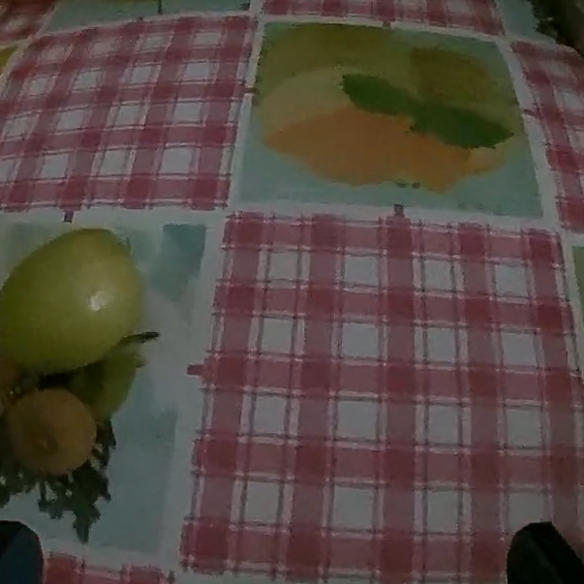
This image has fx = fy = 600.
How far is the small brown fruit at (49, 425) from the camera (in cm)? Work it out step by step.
True span ≈ 2.7 cm
Edge pixels: (31, 389), (72, 472)
Span in the image = sqrt((72 - 31)^2 + (472 - 389)^2) = 93 px
Depth = focal length * true span / span in the image = 600 * 2.7 / 93 = 17.4 cm
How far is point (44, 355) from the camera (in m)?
0.166
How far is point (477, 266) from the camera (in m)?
0.194
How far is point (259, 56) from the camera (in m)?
0.242
